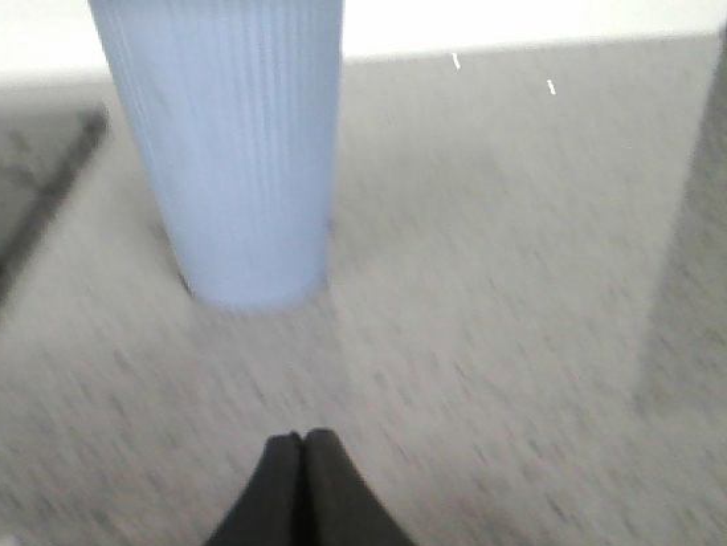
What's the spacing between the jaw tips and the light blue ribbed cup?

approximately 117 millimetres

